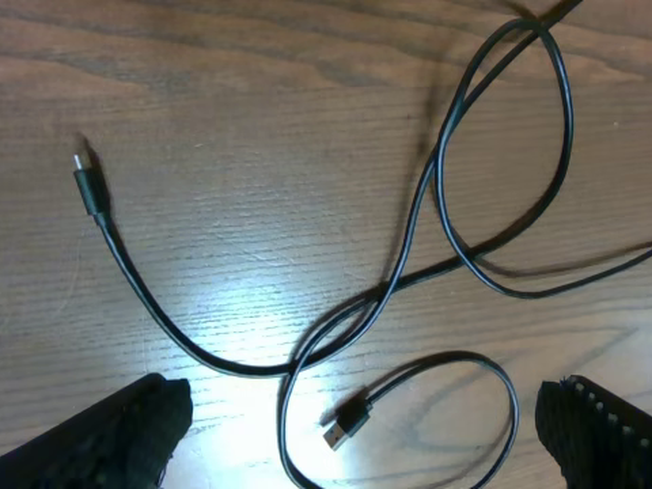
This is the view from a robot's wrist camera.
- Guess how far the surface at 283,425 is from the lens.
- About 268 mm from the camera.
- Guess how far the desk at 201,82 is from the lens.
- About 213 mm from the camera.
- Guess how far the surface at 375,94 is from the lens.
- About 231 mm from the camera.
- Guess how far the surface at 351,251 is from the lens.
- About 251 mm from the camera.
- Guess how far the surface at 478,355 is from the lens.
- About 289 mm from the camera.
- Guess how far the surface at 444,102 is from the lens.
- About 239 mm from the camera.
